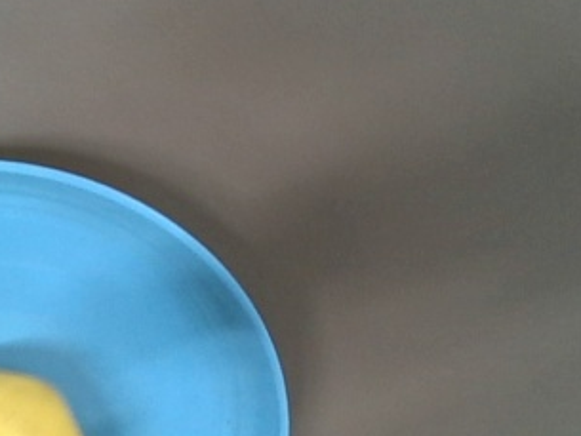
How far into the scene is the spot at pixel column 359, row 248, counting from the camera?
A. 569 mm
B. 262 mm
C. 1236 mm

B

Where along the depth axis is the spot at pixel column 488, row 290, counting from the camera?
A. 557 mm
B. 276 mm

B

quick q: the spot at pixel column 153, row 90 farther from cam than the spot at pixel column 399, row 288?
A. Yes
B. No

B

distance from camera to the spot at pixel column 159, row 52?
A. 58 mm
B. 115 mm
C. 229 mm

C

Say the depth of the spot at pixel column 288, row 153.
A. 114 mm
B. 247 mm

B

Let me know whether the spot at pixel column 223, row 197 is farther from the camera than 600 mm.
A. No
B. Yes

A

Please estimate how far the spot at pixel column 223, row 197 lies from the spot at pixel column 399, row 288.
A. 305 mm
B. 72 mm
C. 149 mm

B

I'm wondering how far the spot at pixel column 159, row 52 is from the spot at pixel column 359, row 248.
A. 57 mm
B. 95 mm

B

